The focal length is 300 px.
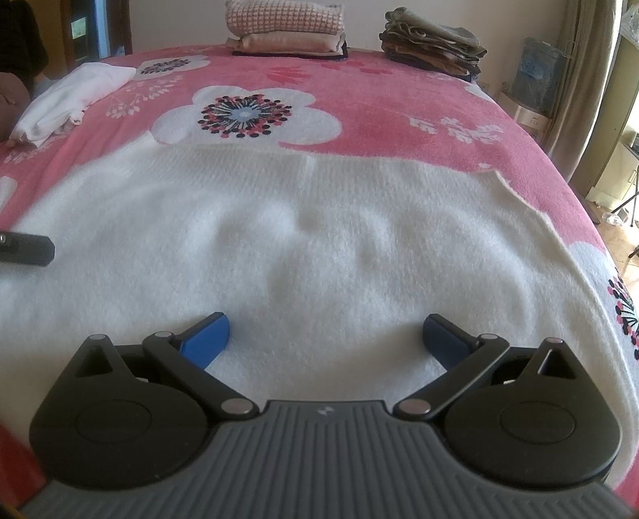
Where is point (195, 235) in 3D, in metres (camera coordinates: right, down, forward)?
(-0.074, -0.014, 0.169)

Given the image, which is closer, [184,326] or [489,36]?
[184,326]

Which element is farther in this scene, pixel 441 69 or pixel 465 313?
pixel 441 69

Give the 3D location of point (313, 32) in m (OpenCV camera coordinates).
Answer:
(-0.017, -0.546, 0.579)

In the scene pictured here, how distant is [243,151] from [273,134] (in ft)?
0.303

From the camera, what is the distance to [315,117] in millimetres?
358

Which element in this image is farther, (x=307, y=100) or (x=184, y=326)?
(x=307, y=100)

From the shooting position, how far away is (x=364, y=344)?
0.428ft

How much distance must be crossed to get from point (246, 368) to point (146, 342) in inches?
1.99

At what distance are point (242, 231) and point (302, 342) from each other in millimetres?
78

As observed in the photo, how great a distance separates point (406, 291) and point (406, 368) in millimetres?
43

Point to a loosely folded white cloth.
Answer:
(73,99)

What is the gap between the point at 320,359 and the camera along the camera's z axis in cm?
12.5

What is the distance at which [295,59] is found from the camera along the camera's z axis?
599 mm

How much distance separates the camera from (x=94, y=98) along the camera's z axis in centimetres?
38.3

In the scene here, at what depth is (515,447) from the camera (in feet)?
0.129

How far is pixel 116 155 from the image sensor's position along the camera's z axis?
0.739 ft

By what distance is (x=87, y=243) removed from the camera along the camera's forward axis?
15.7cm

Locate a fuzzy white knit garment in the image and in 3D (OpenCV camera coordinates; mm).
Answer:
[320, 248], at (0, -6, 170)
